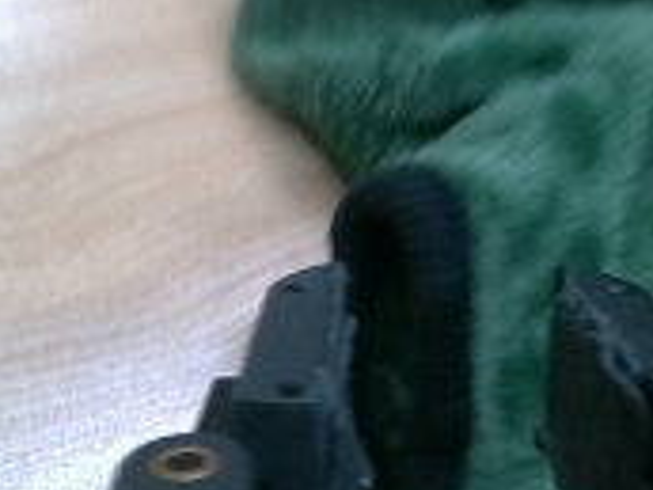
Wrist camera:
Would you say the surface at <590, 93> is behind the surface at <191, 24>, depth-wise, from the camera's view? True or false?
False.
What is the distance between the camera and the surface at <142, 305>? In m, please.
0.130 m.
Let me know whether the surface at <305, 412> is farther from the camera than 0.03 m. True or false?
True.
